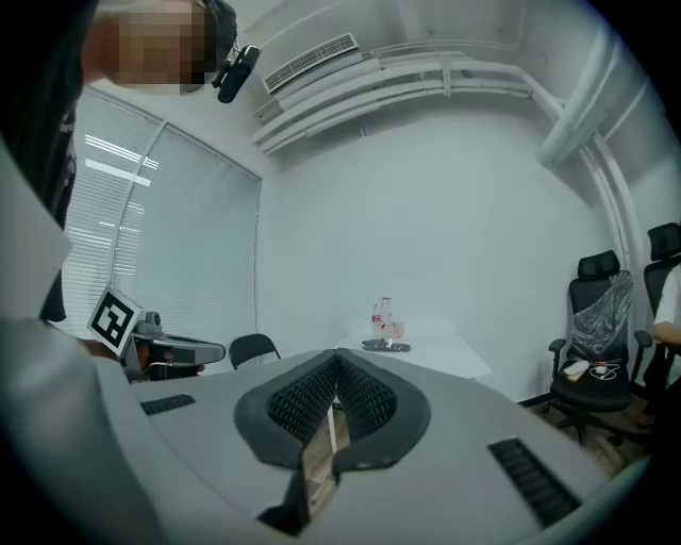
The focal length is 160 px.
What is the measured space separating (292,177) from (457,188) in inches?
70.10

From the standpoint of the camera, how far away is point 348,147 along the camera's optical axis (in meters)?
1.498

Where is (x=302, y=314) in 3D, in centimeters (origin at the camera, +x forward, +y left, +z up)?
(149.0, 35.3, -42.6)

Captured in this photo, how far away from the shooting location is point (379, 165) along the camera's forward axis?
1327 millimetres

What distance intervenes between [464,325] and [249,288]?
1.824 metres

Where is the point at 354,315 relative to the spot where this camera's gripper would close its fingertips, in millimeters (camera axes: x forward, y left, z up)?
(1176, -133, -319)

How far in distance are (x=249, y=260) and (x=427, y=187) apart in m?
1.727

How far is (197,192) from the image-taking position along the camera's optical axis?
3.231ft

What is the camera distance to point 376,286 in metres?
1.239

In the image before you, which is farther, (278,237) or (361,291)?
(278,237)

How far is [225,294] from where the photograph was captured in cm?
118.3

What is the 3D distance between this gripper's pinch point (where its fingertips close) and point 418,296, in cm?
116.2

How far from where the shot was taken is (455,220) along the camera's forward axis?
1.029 meters

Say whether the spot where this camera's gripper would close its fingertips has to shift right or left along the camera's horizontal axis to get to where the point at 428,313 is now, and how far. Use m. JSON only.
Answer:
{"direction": "right", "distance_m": 0.651}

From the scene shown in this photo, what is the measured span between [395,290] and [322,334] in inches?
29.38

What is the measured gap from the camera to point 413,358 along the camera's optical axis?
705mm

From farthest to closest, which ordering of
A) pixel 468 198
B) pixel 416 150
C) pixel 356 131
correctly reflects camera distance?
pixel 356 131, pixel 416 150, pixel 468 198

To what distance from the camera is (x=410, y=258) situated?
1153mm

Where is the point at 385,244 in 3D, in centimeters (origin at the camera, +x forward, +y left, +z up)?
(124.2, -36.8, 20.6)

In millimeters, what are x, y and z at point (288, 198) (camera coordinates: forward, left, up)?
(1757, 597, 846)

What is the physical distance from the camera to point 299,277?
5.078 ft

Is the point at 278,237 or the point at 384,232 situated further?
the point at 278,237

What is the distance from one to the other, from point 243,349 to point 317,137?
8.132ft

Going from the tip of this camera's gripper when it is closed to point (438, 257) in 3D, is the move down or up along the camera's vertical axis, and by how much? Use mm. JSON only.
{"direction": "up", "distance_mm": 149}

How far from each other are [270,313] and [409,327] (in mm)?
1292

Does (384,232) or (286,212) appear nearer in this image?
(384,232)

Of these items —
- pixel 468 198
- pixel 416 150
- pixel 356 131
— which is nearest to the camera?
pixel 468 198
